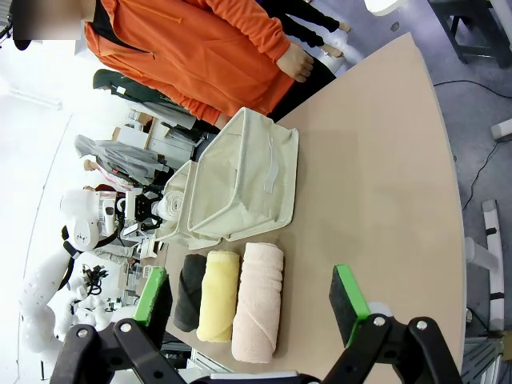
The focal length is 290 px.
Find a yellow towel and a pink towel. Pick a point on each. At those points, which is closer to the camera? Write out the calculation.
Yellow towel: pixel (222, 263), depth ≈ 64.0 cm
Pink towel: pixel (257, 318), depth ≈ 46.3 cm
Comparison: 46.3 < 64.0
Closer to the camera: pink towel
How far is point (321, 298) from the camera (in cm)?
43.1
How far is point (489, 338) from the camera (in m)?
0.702
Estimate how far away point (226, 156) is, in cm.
76.3
